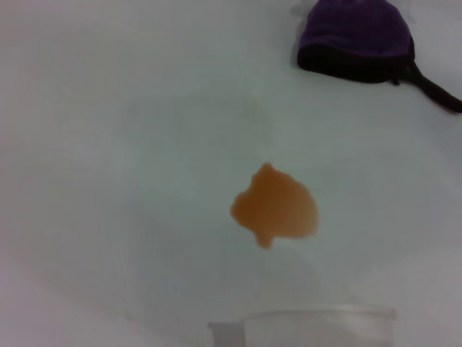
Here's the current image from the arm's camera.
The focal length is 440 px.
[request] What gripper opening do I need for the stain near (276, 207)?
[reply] Approximately 4.6 centimetres.
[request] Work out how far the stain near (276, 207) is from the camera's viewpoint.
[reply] Approximately 27.7 centimetres.
